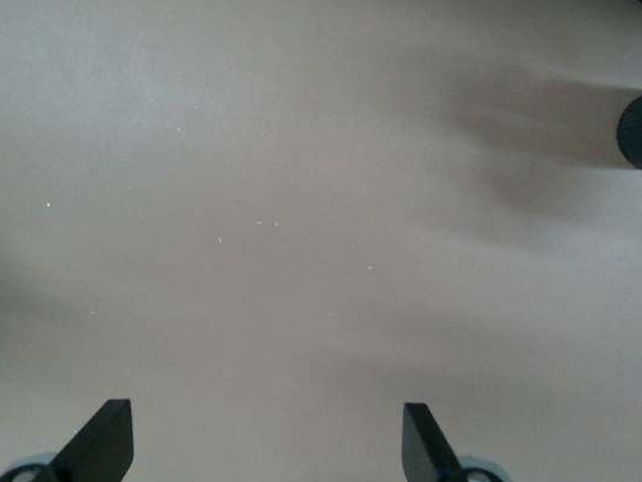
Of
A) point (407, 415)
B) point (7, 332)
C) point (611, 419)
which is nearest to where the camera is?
point (407, 415)

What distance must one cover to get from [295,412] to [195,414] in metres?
0.14

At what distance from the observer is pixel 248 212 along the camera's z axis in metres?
0.58

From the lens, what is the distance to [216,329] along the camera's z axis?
597 millimetres

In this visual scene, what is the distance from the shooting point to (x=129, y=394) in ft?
1.98

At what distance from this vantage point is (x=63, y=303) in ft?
1.91

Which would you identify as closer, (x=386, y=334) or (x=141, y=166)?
(x=141, y=166)

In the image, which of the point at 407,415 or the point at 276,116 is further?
the point at 276,116

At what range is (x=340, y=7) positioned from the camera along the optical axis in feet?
1.81

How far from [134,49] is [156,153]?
125mm

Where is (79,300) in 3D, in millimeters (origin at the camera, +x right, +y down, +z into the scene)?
(-314, 77, 583)

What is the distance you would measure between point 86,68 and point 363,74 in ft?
1.10

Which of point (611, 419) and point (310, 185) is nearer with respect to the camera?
point (310, 185)

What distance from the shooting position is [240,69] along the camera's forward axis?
555 mm

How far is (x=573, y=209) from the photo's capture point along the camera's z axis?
595 mm

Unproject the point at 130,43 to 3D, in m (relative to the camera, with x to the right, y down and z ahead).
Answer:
(-0.229, -0.237, 0.545)

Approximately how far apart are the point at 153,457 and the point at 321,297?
32.2 cm

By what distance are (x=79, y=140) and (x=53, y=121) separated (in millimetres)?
39

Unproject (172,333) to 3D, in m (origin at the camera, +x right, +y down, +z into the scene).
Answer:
(-0.195, 0.121, 0.595)

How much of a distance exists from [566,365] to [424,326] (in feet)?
0.66

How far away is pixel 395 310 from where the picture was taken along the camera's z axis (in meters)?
0.60

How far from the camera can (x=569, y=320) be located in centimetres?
61.5

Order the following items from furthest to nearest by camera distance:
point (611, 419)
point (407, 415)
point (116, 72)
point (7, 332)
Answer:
1. point (611, 419)
2. point (7, 332)
3. point (116, 72)
4. point (407, 415)
